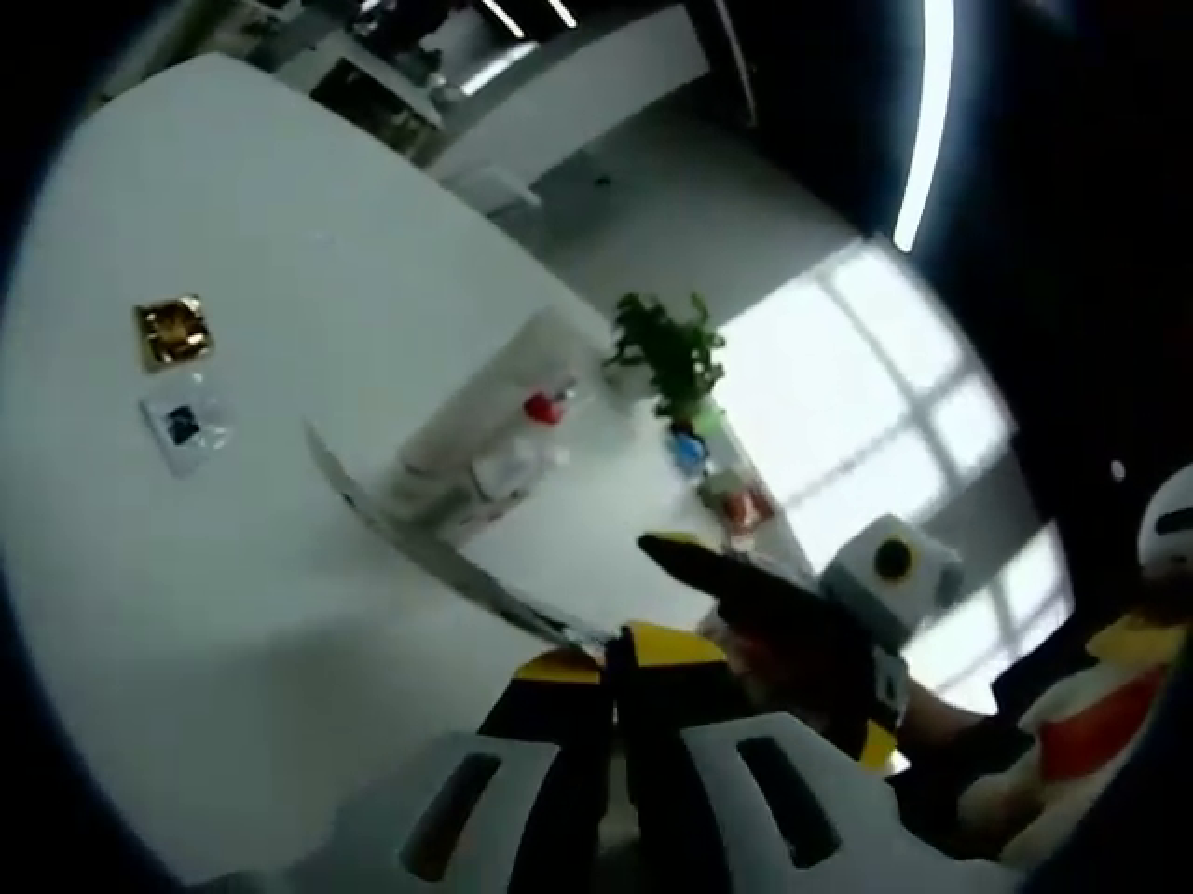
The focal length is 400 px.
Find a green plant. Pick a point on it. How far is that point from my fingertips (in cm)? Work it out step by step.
Where the fingertips would meet: at (597, 598), depth ≈ 12.4 cm
Green plant: at (677, 349), depth ≈ 97.9 cm
Forward = object depth - fingertip depth = 97.9 - 12.4 = 85.5 cm
Right of the fingertips ≈ 18.6 cm
Down from the fingertips ≈ -29.6 cm
Total distance = √(forward² + right² + down²) = √(85.5² + 18.6² + (-29.6)²) = 92.4 cm
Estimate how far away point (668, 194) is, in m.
2.71
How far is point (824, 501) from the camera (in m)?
2.15
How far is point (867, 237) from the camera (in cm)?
211.0
